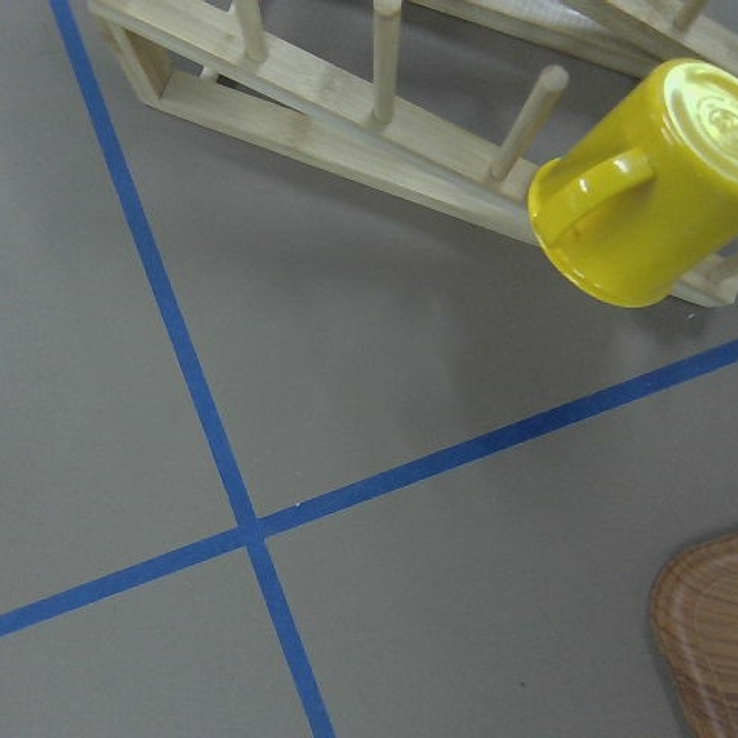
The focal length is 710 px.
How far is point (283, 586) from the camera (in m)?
0.352
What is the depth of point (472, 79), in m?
0.369
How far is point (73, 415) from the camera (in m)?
0.369
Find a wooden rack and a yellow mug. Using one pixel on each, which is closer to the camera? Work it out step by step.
Wooden rack: pixel (306, 76), depth ≈ 29.9 cm
Yellow mug: pixel (652, 191), depth ≈ 25.2 cm
Depths: 25.2 < 29.9
Closer: yellow mug
